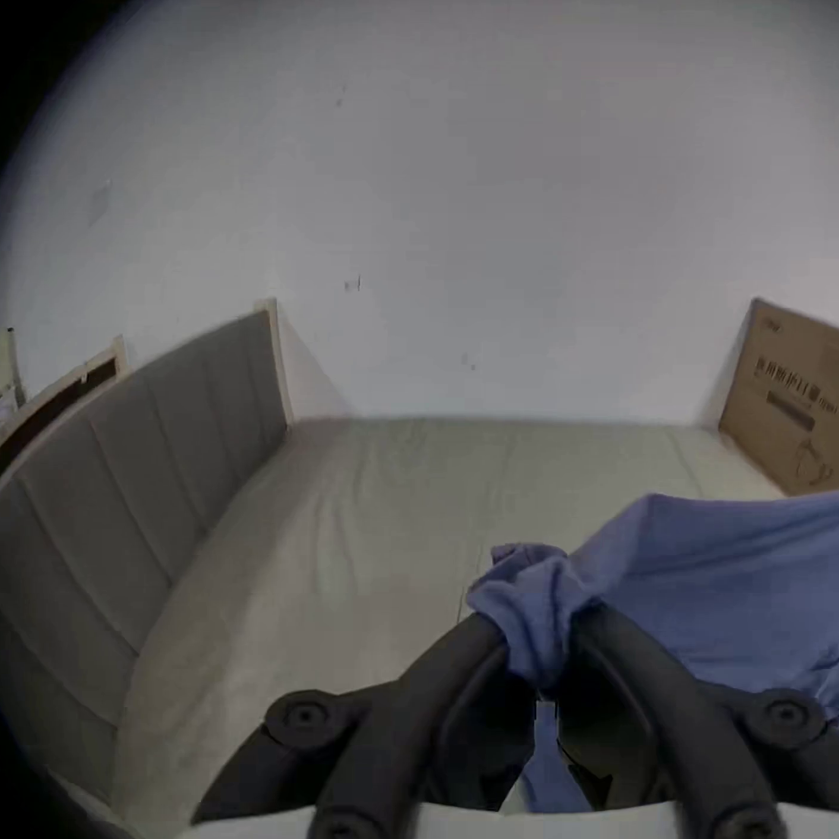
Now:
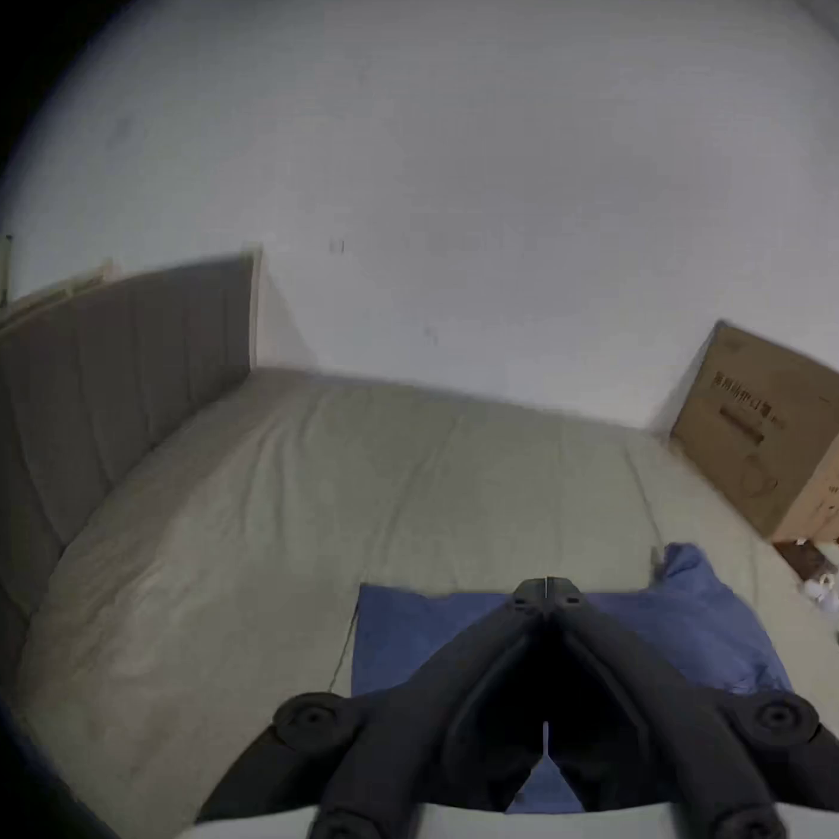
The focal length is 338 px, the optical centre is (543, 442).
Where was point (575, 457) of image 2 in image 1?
[632, 470]
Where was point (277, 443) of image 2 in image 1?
[334, 504]
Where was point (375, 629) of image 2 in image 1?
hidden
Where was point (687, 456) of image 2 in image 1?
[739, 447]
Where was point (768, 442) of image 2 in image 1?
[820, 426]
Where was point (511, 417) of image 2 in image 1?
[561, 435]
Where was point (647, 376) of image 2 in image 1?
[689, 371]
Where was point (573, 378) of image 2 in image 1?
[616, 385]
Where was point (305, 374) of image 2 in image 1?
[346, 421]
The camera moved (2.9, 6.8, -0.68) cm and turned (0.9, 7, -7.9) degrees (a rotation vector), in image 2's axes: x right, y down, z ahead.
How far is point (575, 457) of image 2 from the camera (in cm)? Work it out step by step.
Match in image 1: (632, 470)
Lens distortion: small
Without the rotation = (632, 470) rotated by (-0.9, -7, 7.9) degrees = (584, 484)
Shift in y = 484 - 457 = 27 px
Pixels from centre = 484 - 442 = 42 px
Depth = (focal length * move down - pixels from centre * move ahead) / shift = (338 * 6.8 - 42 * (-0.68)) / 27 = (2298.4 - (-28.56)) / 27 = 2326.96 / 27 = 86.2 cm
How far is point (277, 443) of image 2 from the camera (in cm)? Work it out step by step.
Match in image 1: (334, 504)
Lens distortion: too large to triangulate
Depth by eye ≈ 55.5 cm
